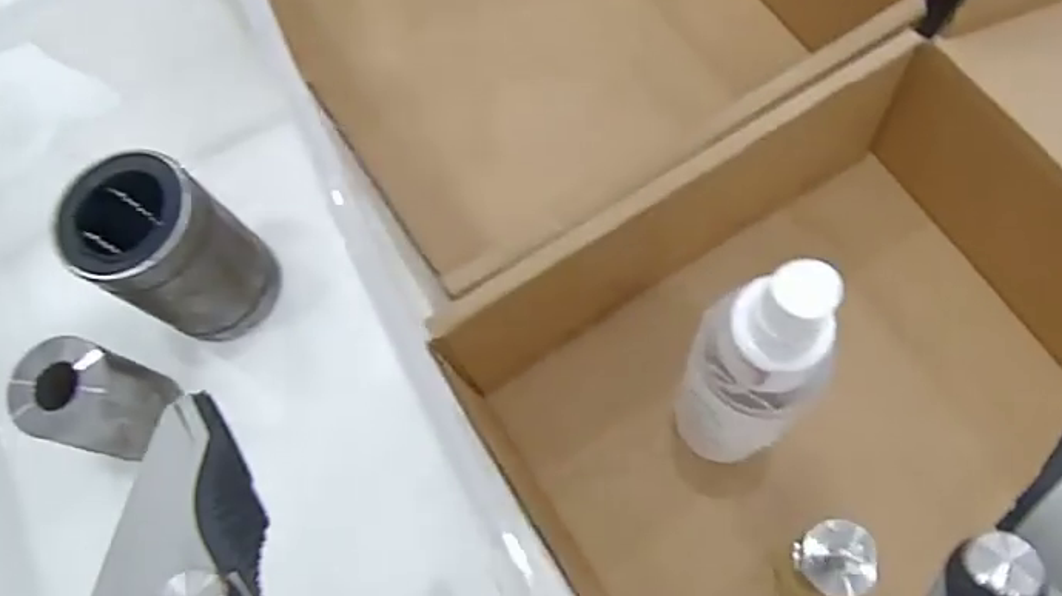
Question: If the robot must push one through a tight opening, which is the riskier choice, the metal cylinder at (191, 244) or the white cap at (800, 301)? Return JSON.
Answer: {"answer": "the metal cylinder"}

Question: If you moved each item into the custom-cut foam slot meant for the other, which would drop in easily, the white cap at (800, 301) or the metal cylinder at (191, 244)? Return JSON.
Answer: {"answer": "the white cap"}

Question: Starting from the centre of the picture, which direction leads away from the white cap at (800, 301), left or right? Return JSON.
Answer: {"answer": "left"}

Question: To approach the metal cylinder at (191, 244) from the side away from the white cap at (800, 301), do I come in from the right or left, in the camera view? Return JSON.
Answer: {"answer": "left"}

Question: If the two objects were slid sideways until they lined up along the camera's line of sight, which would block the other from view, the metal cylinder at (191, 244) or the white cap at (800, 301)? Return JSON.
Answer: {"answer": "the white cap"}

